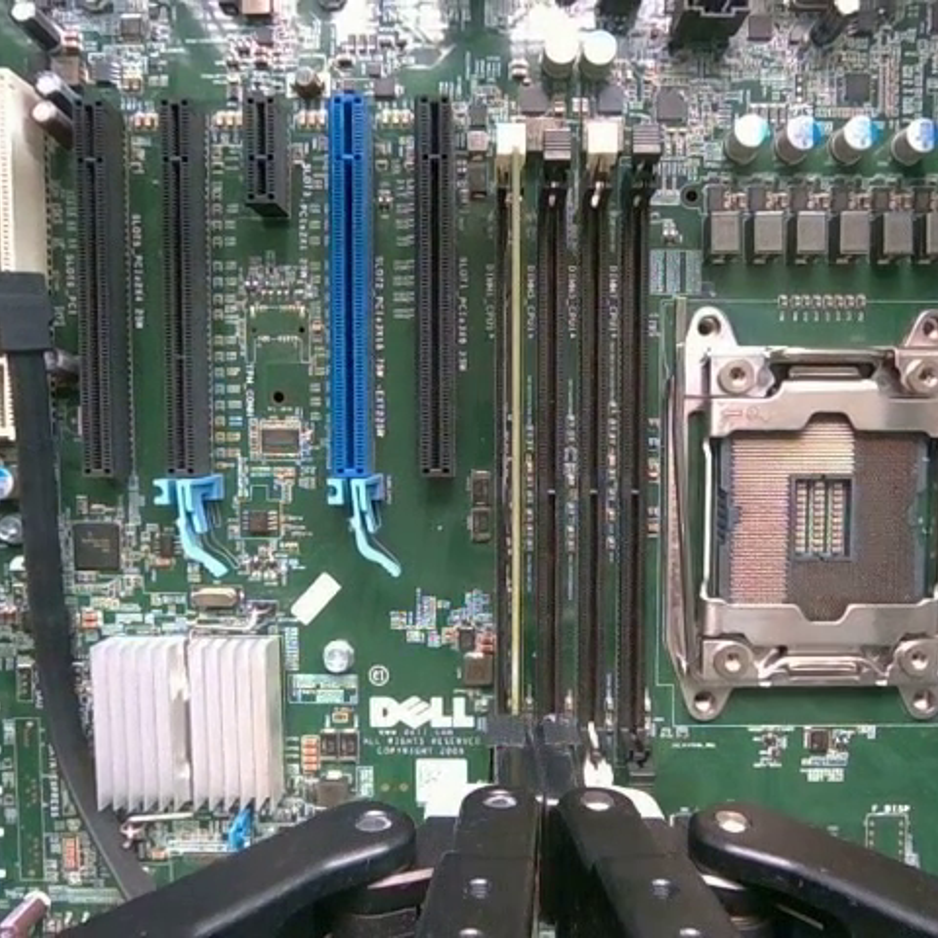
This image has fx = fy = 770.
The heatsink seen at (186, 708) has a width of 4.5 cm.
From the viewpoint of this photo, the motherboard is 19.0 cm away.
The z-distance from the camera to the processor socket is 18.9 cm.
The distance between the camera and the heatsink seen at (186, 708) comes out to 18.8 cm.
